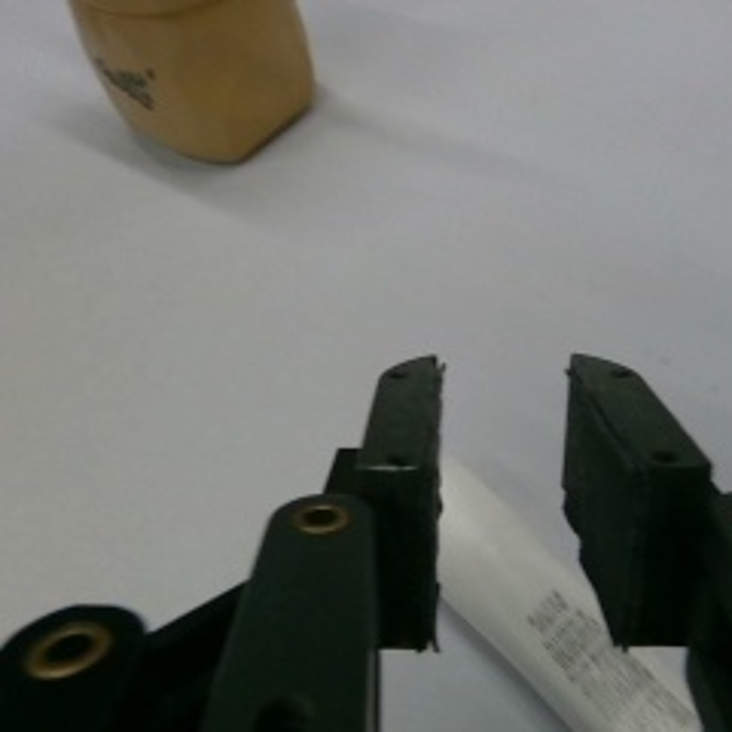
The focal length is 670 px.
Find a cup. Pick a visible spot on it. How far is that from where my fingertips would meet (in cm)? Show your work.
Where the fingertips would meet: pixel (499, 404), depth ≈ 11.2 cm
Cup: pixel (202, 77), depth ≈ 22.0 cm
Ahead = object depth - fingertip depth = 22.0 - 11.2 = 10.8 cm
Right of the fingertips ≈ -9.0 cm
Down from the fingertips ≈ -10.3 cm
Total distance = sqrt(ahead^2 + right^2 + down^2) = sqrt(10.8^2 + (-9.0)^2 + (-10.3)^2) = 17.4 cm
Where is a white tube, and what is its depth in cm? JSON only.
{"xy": [520, 587], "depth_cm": 13.1}
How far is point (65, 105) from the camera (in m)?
0.29
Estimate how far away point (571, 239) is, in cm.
21.4
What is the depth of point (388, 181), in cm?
23.8
